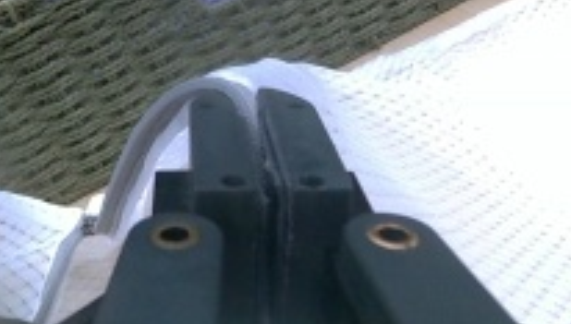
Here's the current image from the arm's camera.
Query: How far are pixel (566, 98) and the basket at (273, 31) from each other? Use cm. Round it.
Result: Approx. 15 cm.
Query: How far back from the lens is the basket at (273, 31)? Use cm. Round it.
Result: Approx. 34 cm.
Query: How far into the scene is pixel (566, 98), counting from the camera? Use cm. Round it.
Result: Approx. 32 cm.
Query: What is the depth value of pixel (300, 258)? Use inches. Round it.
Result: Approx. 3 in.
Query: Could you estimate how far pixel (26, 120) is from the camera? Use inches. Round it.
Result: Approx. 12 in.
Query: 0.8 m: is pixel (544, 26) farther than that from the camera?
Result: Nope.
